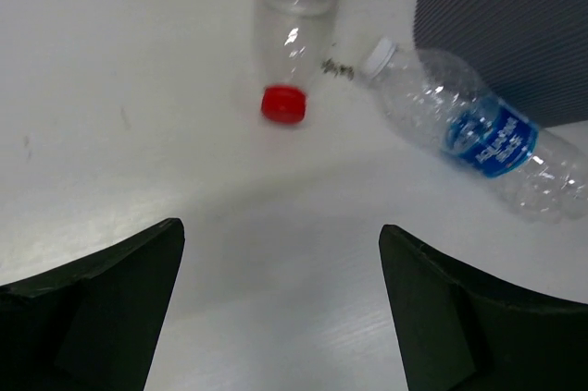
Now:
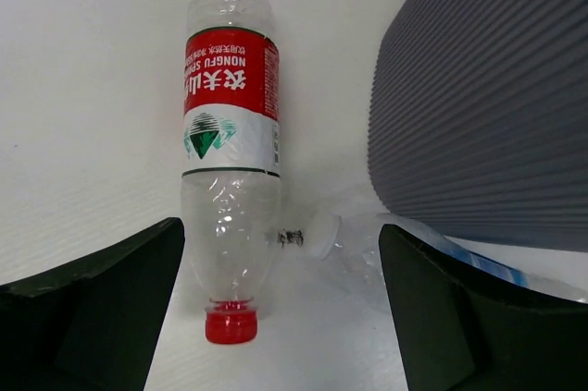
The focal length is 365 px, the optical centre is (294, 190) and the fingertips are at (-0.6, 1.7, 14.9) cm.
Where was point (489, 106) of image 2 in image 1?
out of view
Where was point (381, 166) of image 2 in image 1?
[432, 18]
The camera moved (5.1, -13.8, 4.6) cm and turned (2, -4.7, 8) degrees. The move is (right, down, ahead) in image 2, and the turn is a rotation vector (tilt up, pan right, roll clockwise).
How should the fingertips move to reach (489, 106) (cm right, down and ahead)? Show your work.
In image 1: out of view, so can't triangulate
Depth by eye ≈ 14.8 cm
Right of the camera = (x - centre x) * depth / focal length = (489 - 294) * 14.8 / 365 = 7.9 cm
Down from the camera = (y - centre y) * depth / focal length = (106 - 190) * 14.8 / 365 = -3.4 cm
Offset = (right, down, depth) - fingertips = (7.9, -3.4, 14.8) - (-0.6, 1.7, 14.9) = (8.5, -5.1, -0.1) cm
Between the fingers? no
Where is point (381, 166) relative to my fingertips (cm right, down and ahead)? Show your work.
In image 1: (432, 18)
Lens distortion: small
Without the rotation = (432, 18) rotated by (-2, 4.7, -8) degrees = (439, 8)
Disparity in y = 8 - 166 = -158 px
Pixels from centre = 8 - 190 = -182 px
Depth = (focal length * move down - pixels from centre * move ahead) / disparity = (365 * (-13.8) - (-182) * 4.6) / (-158) = (-5037 - (-837.2)) / (-158) = -4199.8 / (-158) = 26.6 cm
Right of the camera = (x - centre x) * depth / focal length = (381 - 294) * 26.6 / 365 = 6.3 cm
Down from the camera = (y - centre y) * depth / focal length = (166 - 190) * 26.6 / 365 = -1.7 cm
Offset = (right, down, depth) - fingertips = (6.3, -1.7, 26.6) - (-0.6, 1.7, 14.9) = (6.9, -3.4, 11.7) cm
Between the fingers? no
